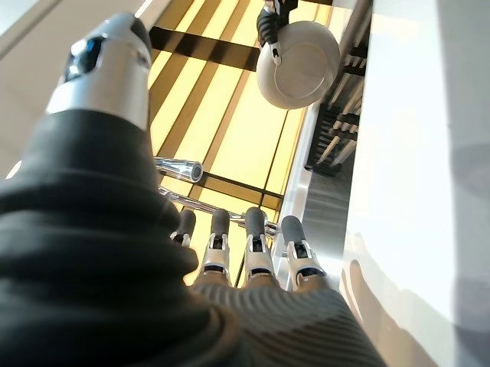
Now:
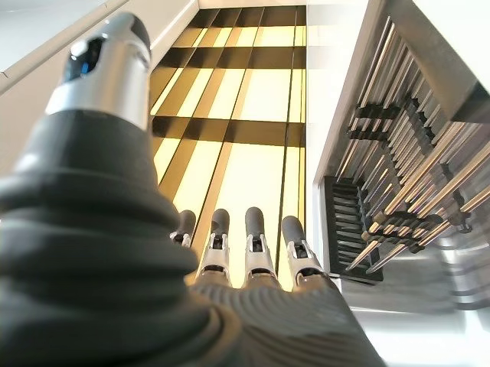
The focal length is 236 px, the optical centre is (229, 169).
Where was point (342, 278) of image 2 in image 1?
[314, 170]
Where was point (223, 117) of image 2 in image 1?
[246, 46]
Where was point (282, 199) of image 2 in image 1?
[285, 124]
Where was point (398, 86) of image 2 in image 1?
hidden
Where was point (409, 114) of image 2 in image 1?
hidden
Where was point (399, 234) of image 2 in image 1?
[350, 132]
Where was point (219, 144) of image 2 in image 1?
[239, 72]
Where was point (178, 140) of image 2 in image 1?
[202, 63]
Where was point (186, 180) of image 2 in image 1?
[208, 100]
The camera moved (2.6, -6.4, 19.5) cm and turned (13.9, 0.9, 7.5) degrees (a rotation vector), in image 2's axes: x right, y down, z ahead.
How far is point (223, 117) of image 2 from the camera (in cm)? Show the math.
Same point in image 1: (246, 46)
Lens distortion: small
Without the rotation = (246, 46) rotated by (-13.9, -0.9, -7.5) degrees = (230, 111)
Shift in x = 230 - 223 = 7 px, too small to triangulate
Depth by eye ≈ 90.8 cm
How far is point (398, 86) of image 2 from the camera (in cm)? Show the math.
Same point in image 1: hidden, so can't triangulate
Depth by eye ≈ 34.4 cm
